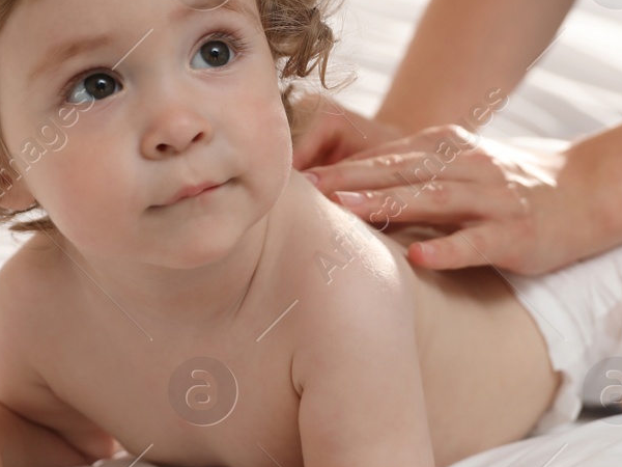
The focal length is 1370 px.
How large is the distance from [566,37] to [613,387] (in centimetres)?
64

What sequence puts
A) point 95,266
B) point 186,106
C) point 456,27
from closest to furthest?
point 186,106 < point 95,266 < point 456,27

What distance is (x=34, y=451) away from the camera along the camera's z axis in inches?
36.4

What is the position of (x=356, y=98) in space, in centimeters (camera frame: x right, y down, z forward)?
(4, -13, 135)

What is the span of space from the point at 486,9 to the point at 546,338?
14.0 inches

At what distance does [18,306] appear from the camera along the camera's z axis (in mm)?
901

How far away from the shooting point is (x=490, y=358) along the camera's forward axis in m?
0.92

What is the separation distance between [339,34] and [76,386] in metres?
0.64

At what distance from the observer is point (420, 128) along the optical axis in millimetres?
1142

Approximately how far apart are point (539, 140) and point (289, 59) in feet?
0.77

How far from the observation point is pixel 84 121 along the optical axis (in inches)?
29.1

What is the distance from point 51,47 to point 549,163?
0.37m

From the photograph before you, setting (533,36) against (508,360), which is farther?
(533,36)

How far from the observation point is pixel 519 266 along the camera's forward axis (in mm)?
921

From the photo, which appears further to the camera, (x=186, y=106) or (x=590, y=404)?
(x=590, y=404)

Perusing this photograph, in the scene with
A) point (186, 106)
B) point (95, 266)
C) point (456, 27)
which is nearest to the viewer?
point (186, 106)

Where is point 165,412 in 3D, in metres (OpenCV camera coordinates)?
(-0.09, 0.11, 0.88)

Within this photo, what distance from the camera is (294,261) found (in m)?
0.83

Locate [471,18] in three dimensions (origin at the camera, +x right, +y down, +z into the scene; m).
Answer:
(0.14, -0.19, 1.17)

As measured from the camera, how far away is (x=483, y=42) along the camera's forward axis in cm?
117

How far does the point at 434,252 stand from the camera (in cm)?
87

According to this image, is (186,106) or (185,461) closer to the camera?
(186,106)

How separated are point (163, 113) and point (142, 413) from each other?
246 millimetres
